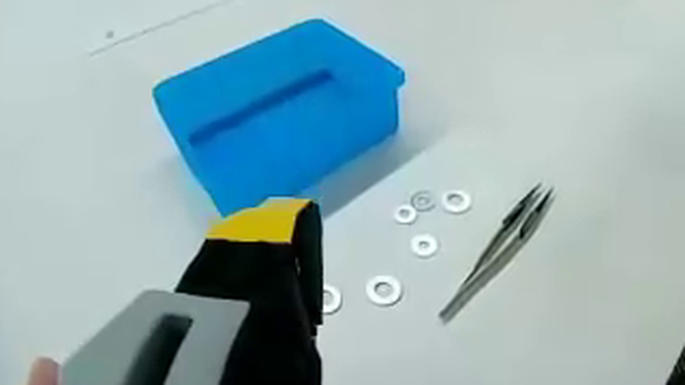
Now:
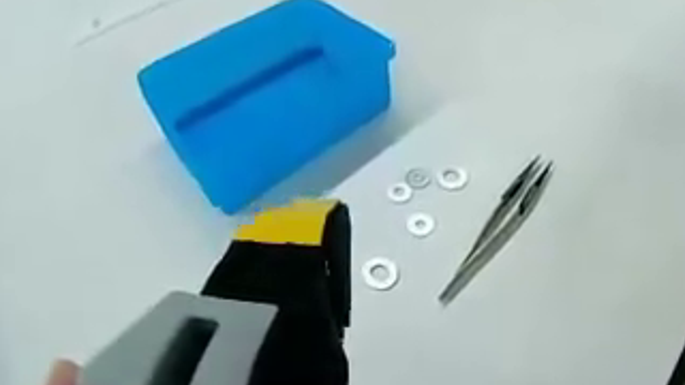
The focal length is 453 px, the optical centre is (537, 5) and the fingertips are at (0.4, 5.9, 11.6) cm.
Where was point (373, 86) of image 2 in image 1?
[382, 111]
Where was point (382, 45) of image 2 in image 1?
[391, 72]
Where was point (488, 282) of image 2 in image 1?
[487, 302]
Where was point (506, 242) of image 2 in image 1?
[506, 265]
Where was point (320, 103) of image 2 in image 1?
[330, 125]
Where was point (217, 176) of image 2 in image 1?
[228, 191]
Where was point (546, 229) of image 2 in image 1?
[546, 254]
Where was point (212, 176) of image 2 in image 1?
[224, 191]
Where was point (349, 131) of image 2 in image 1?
[358, 153]
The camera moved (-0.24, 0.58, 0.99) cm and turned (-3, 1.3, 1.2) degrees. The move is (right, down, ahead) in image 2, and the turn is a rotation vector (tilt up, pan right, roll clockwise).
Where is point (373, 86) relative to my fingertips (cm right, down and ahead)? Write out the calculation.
Same point in image 1: (382, 111)
Lens distortion: small
With the camera's turn undone = (382, 111) rotated by (3, -1.3, -1.2) degrees = (374, 90)
Parallax in y = 90 - 86 = 4 px, too small to triangulate
Depth ~ 29.5 cm
Right of the camera ~ -11.4 cm
Down from the camera ~ 5.6 cm
Offset = (right, down, depth) - fingertips = (-11.4, 5.6, 29.5) - (0.4, 5.9, 11.6) = (-11.8, -0.3, 17.9) cm
Between the fingers? no
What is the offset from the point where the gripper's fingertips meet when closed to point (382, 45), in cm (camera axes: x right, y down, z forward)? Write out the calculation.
Same point in image 1: (391, 72)
Lens distortion: small
With the camera's turn undone = (391, 72) rotated by (3, -1.3, -1.2) degrees = (382, 51)
Parallax in y = 51 - 45 = 6 px, too small to triangulate
Depth ~ 30.4 cm
Right of the camera ~ -10.9 cm
Down from the camera ~ 2.8 cm
Offset = (right, down, depth) - fingertips = (-10.9, 2.8, 30.4) - (0.4, 5.9, 11.6) = (-11.3, -3.1, 18.8) cm
Between the fingers? no
